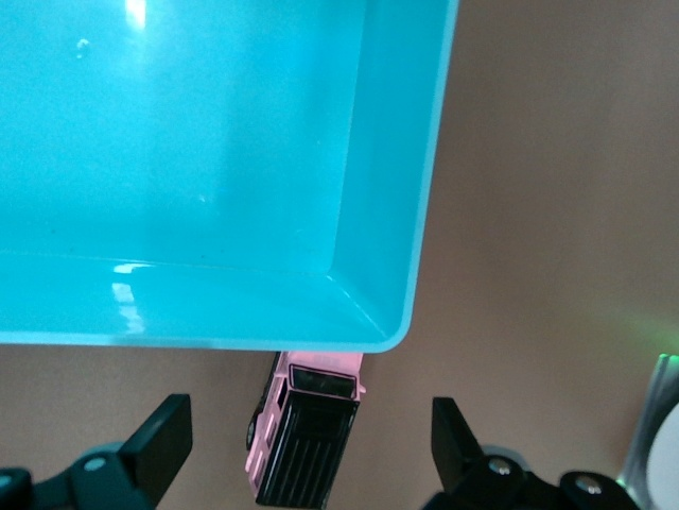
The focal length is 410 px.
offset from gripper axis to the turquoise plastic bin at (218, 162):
60 millimeters to the left, 105 millimeters up.
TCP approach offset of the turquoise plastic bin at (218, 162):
86 millimeters.
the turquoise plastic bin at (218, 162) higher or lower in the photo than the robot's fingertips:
Higher.
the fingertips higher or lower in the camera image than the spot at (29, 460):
Higher.
